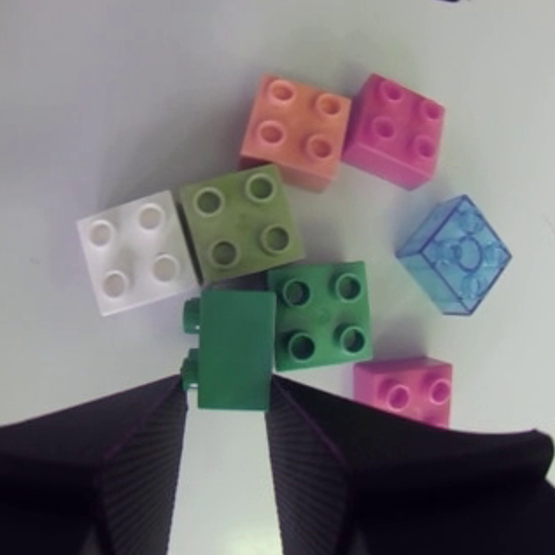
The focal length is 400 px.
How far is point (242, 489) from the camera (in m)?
0.13
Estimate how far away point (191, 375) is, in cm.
10.2
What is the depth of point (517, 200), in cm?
14.2
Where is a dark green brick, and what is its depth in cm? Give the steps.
Location: (233, 342)
Opposite edges: (227, 408), (235, 289)
Apparent size = sqrt((235 - 227)**2 + (408 - 289)**2) = 119 px
Real size ~ 3.1 cm
Distance = focal length * real size / apparent size = 400 * 3.1 / 119 = 10.4 cm
